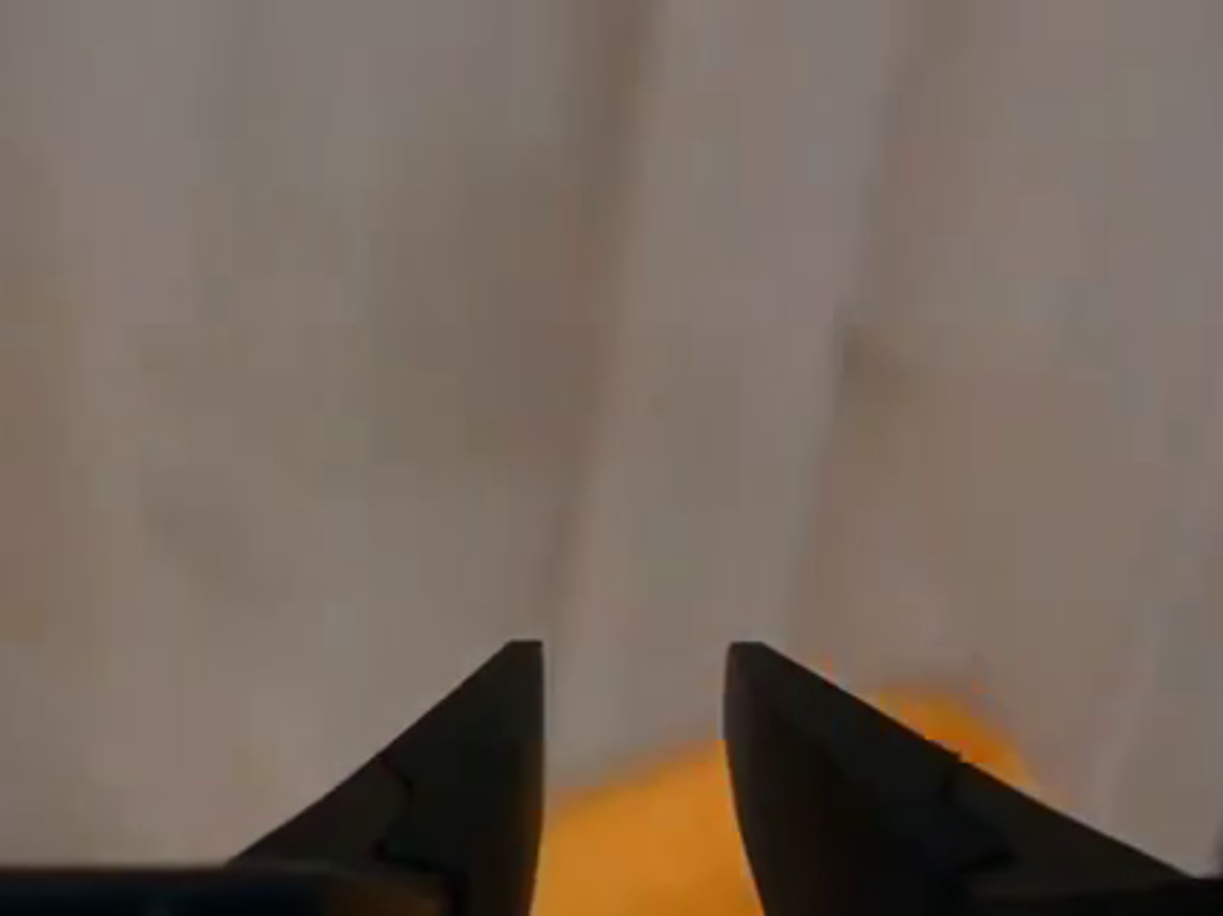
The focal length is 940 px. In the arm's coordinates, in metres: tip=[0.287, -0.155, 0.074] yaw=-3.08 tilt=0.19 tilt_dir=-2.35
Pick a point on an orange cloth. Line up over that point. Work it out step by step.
Orange cloth: at (640, 911)
Where the gripper would land: (554, 536)
Gap right in the image: about 0.020 m
Gap up in the image: about -0.092 m
Image right, in the arm's axes = (cos(yaw), sin(yaw)) = (cos(-3.08), sin(-3.08)) = (-0.998, -0.062)
Image up, in the arm's axes = (-sin(yaw), cos(yaw)) = (0.062, -0.998)
Move = gap right * image right + gap up * image up = 0.020 * (-0.998, -0.062) + (-0.092) * (0.062, -0.998) = (-0.026, 0.091) m
Goal = tip + move = (0.287, -0.155) + (-0.026, 0.091) = (0.261, -0.064) m
Distance to move = sqrt((-0.026)^2 + 0.091^2) = 0.095 m
Lined up before moving (within 0.02 m)? 0.095 >= 0.02, so no
